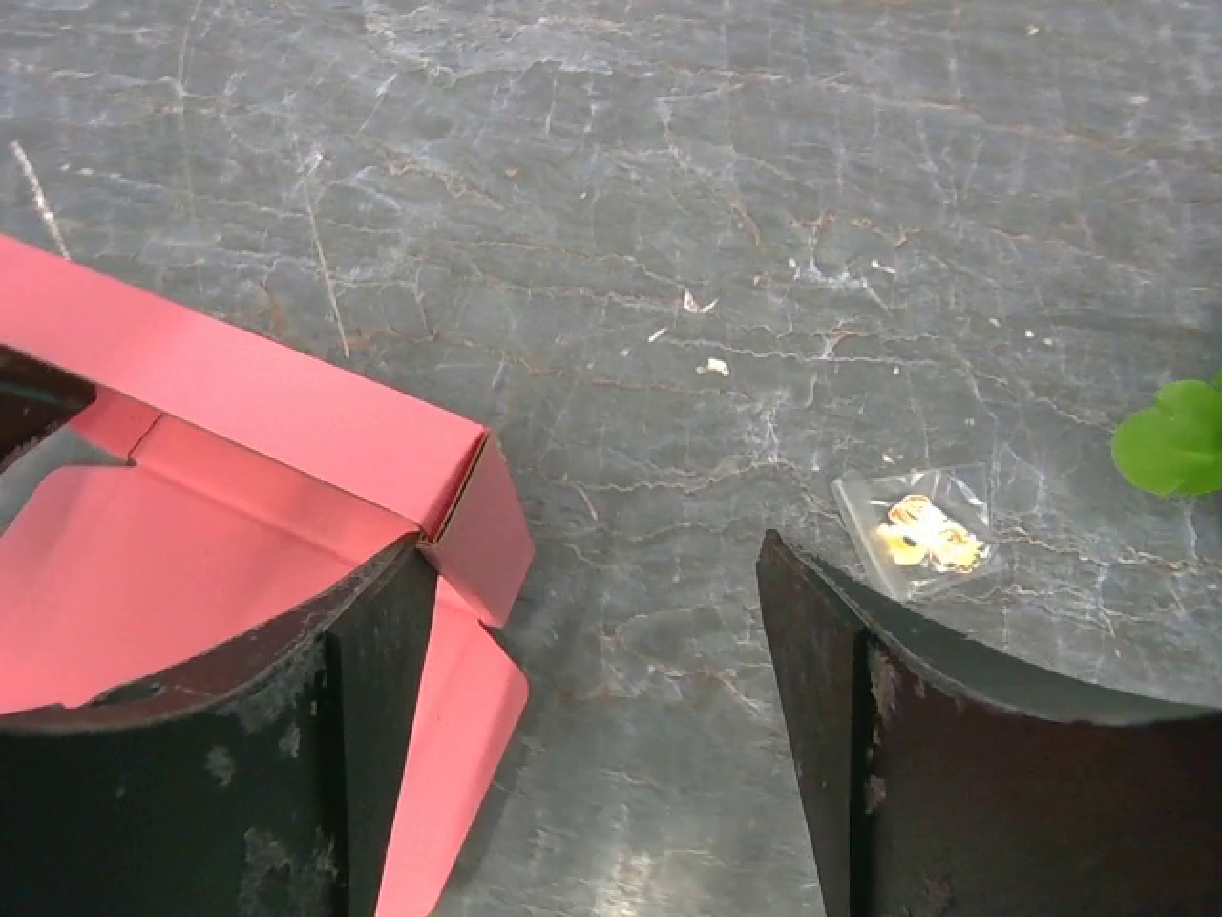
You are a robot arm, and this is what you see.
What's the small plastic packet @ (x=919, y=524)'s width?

Roughly 1.7 in.

